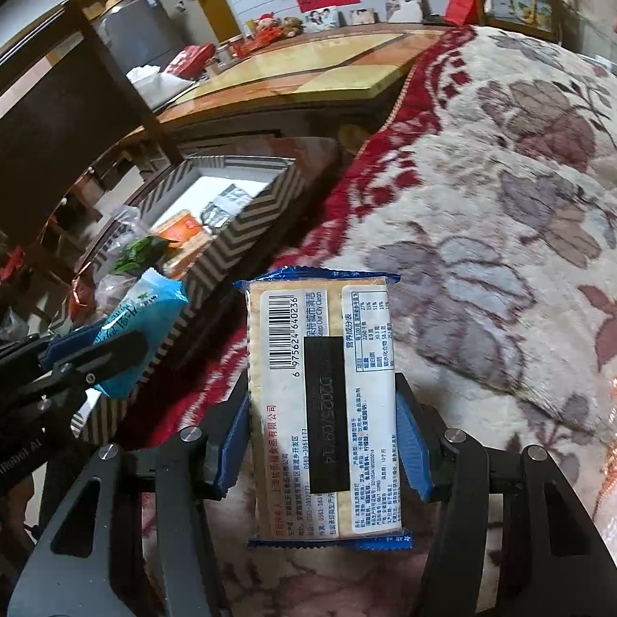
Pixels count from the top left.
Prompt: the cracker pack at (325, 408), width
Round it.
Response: Around 5 cm, I'd say.

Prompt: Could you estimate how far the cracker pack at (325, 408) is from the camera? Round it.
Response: Maybe 10 cm.

